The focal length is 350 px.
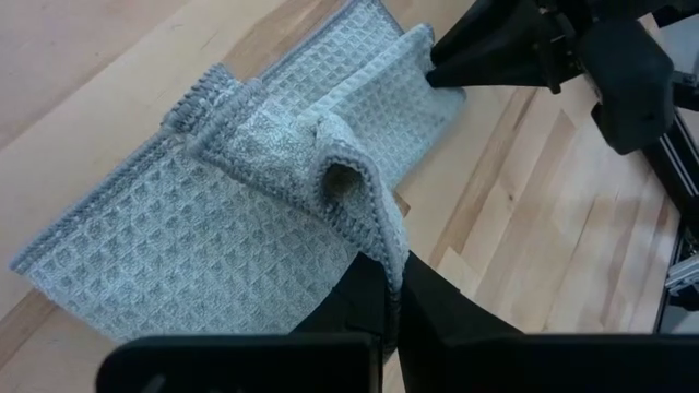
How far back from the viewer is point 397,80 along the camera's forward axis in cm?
22.8

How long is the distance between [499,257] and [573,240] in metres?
0.108

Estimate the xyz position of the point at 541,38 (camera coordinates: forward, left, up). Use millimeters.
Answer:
(189, -102, 87)

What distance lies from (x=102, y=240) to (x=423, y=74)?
0.205 m

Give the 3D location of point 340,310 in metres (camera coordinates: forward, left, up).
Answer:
(0.067, 0.002, -0.021)

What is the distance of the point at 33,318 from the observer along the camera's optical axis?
0.143 m

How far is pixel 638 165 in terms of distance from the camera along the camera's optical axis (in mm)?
413

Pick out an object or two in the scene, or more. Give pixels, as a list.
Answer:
- towel [384, 236]

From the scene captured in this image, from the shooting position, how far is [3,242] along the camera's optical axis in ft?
0.460

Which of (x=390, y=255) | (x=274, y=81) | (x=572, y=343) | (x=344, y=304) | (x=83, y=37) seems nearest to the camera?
(x=572, y=343)

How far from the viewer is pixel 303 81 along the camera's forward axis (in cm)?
20.2

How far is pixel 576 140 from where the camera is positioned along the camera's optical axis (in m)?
0.351

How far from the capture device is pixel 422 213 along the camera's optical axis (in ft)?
0.813

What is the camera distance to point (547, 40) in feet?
0.615

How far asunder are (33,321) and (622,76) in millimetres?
267

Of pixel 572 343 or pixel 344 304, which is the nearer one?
pixel 572 343

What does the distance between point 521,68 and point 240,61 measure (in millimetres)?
170

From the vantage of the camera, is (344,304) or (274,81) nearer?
(344,304)
